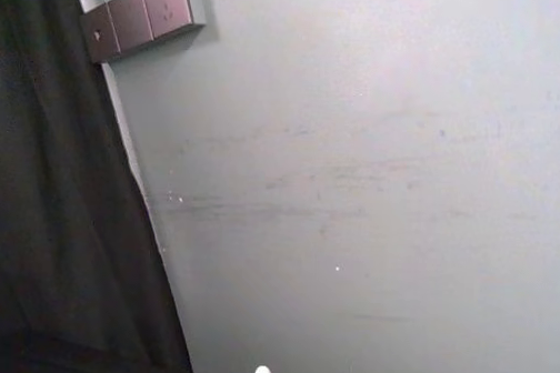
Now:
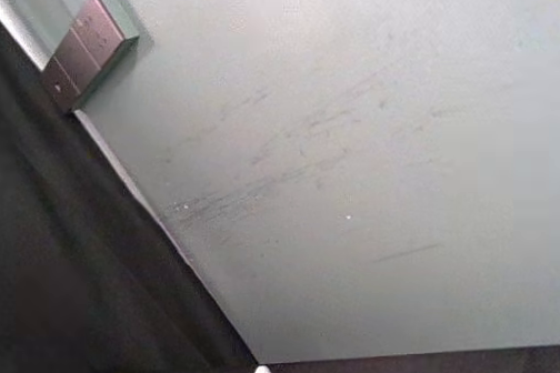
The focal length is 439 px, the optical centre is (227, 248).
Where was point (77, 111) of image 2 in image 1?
[104, 65]
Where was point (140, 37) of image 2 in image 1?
[206, 26]
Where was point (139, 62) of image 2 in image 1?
[193, 49]
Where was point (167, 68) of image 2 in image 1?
[220, 66]
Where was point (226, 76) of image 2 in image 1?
[276, 99]
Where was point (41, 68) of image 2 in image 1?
[86, 9]
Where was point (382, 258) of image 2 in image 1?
[351, 314]
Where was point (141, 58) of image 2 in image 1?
[197, 46]
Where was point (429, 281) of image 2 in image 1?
[384, 348]
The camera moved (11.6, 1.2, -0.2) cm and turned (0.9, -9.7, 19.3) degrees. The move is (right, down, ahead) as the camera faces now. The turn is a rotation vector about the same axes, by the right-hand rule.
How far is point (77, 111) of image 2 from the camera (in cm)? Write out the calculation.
Match in image 1: (104, 65)
Lens distortion: small
Corrected for the turn = (104, 65) rotated by (-0.9, 9.7, -19.3) degrees = (131, 117)
Parallax in x = 131 − 77 = 54 px
Pixels from centre = 131 − 227 = -96 px
Depth = (focal length × move right − pixels from centre × move ahead) / parallax = (439 × 11.6 − (-96) × (-0.2)) / 54 = (5092.4 − 19.2) / 54 = 5073.2 / 54 = 93.9 cm
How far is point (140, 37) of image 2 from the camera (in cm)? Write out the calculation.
Match in image 1: (206, 26)
Lens distortion: small
Corrected for the turn = (206, 26) rotated by (-0.9, 9.7, -19.3) degrees = (209, 43)
Parallax in x = 209 − 140 = 69 px
Pixels from centre = 209 − 227 = -18 px
Depth = (focal length × move right − pixels from centre × move ahead) / parallax = (439 × 11.6 − (-18) × (-0.2)) / 69 = (5092.4 − 3.6) / 69 = 5088.8 / 69 = 73.8 cm
